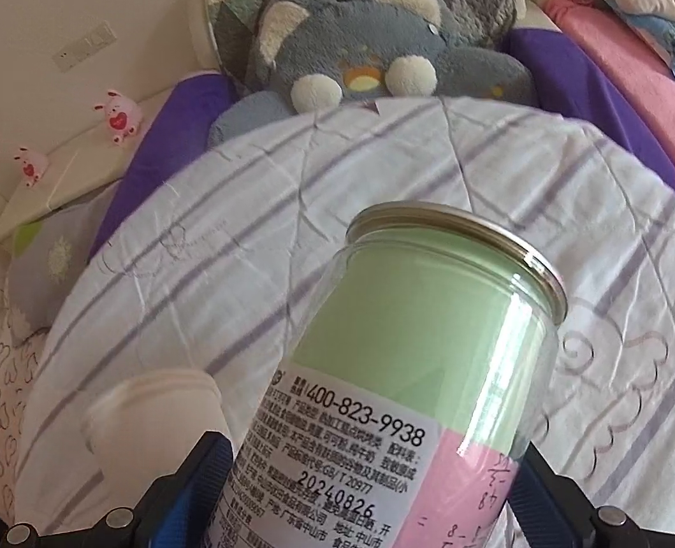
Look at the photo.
(1) Determine whether pixel <406, 401> is located at a distance greater than 2 inches from the camera.
Solution: Yes
(2) Determine whether pixel <363, 322> is located at a distance greater than 8 inches from the camera.
Solution: No
(3) Determine whether pixel <98, 268> is located at a distance greater than 20 inches from the camera.
Solution: No
(4) Determine whether pixel <596, 441> is located at a distance greater than 10 inches from the camera.
Solution: No
